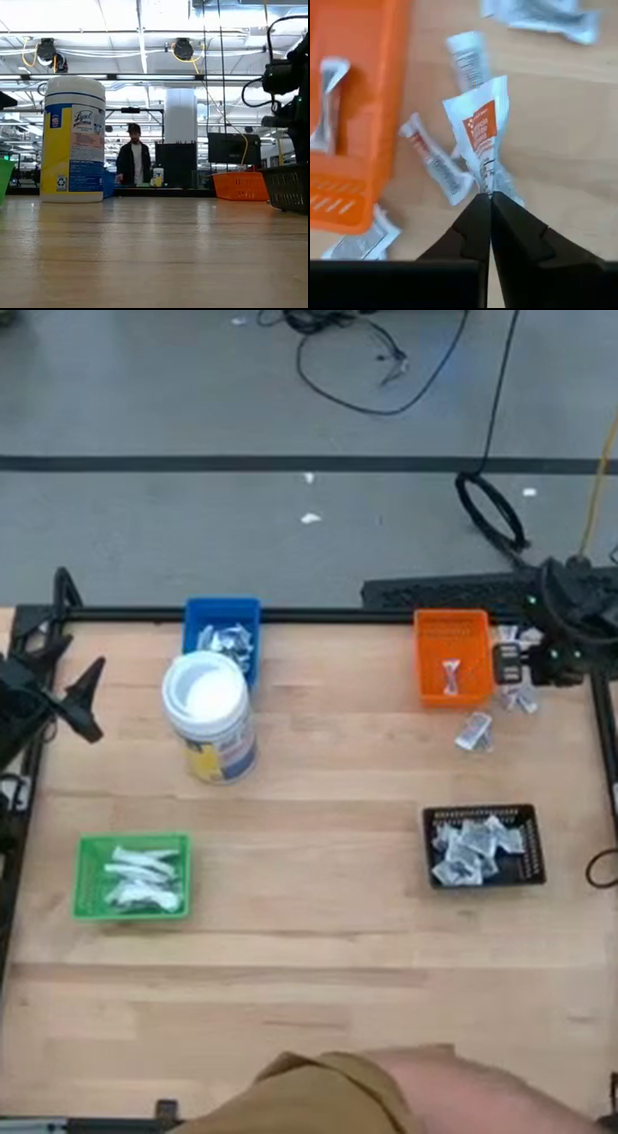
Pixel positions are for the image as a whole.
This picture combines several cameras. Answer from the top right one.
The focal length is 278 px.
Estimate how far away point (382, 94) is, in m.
0.130
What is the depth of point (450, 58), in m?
0.172
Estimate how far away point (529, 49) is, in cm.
16.8
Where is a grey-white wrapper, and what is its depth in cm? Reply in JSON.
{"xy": [541, 14], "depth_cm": 16.0}
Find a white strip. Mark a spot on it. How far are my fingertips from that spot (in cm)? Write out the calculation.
Where the fingertips would meet: pixel (487, 202), depth ≈ 10.9 cm
White strip: pixel (466, 60), depth ≈ 16.3 cm
Ahead = object depth - fingertip depth = 16.3 - 10.9 = 5.4 cm
Right of the fingertips ≈ -0.7 cm
Down from the fingertips ≈ -7.4 cm
Total distance = √(ahead² + right² + down²) = √(5.4² + (-0.7)² + (-7.4)²) = 9.2 cm
